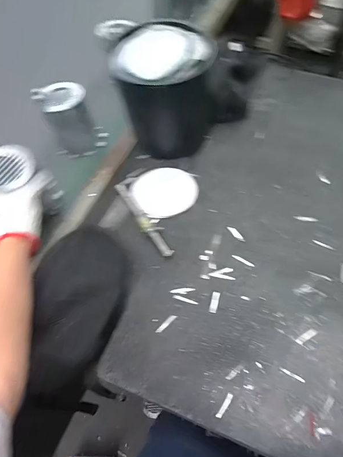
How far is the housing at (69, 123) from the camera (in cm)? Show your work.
Endpoints: (53, 83), (89, 155)
True span ≈ 16.6 cm
Apparent span = √((89 − 53)² + (155 − 83)²) = 80 px
Focal length ≈ 320 px
Depth = focal length × true span ÷ apparent span = 320 × 16.6 ÷ 80 = 66.4 cm
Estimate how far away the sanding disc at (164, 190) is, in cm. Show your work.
Endpoints: (129, 191), (199, 191)
True span ≈ 13.8 cm
Apparent span = 199 − 129 = 70 px
Depth = focal length × true span ÷ apparent span = 320 × 13.8 ÷ 70 = 63.1 cm
